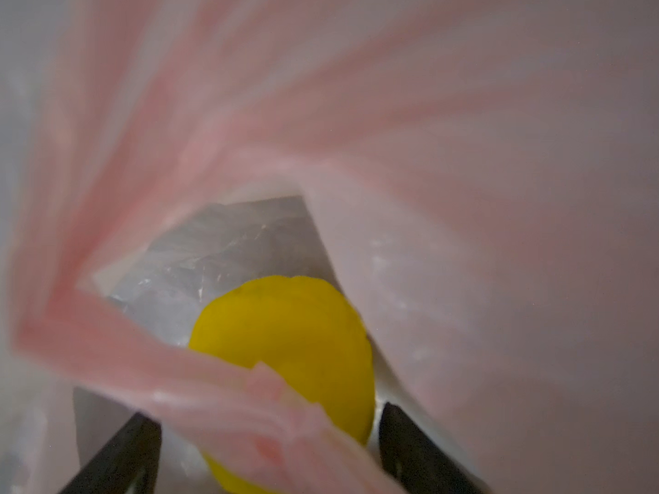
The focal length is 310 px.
- the spot at (82, 394) z distance from camera: 6.1 in
- dist the spot at (618, 1) to the spot at (82, 394): 11.7 in
- the spot at (158, 273) distance to camera: 6.0 in
- camera range to the spot at (428, 172): 5.7 in
- the spot at (475, 243) camera range: 5.5 in
- the spot at (561, 273) camera distance: 5.3 in
